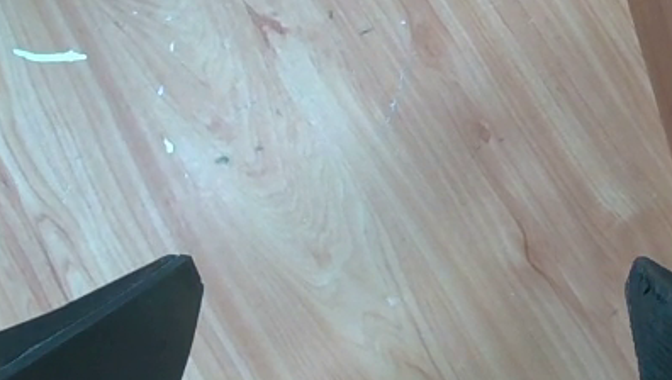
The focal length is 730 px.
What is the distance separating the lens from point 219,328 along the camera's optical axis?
32.3 cm

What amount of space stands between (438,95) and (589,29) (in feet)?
0.254

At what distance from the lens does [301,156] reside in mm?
331

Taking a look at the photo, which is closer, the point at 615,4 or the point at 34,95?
the point at 615,4

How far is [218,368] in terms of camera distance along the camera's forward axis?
12.60 inches

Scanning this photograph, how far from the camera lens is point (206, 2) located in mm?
349

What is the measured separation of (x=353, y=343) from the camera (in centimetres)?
31.5

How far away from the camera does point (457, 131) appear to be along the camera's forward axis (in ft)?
1.066

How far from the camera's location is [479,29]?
33.1cm

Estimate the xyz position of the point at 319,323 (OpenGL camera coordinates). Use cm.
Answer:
(-0.6, -5.7, -31.8)

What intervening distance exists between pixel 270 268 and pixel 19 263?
0.110m

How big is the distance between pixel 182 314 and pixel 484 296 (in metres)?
0.190

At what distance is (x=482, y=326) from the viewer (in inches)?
12.17

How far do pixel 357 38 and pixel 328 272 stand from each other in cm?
10.8

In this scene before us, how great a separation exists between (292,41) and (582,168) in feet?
0.474

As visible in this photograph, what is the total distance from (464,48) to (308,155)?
0.086m

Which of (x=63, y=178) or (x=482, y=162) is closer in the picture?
(x=482, y=162)

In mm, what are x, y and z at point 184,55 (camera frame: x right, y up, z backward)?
(-68, 62, -346)

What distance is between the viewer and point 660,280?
0.400ft

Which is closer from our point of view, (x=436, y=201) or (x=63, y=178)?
(x=436, y=201)

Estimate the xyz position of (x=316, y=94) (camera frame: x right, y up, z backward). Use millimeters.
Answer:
(-8, 44, -335)
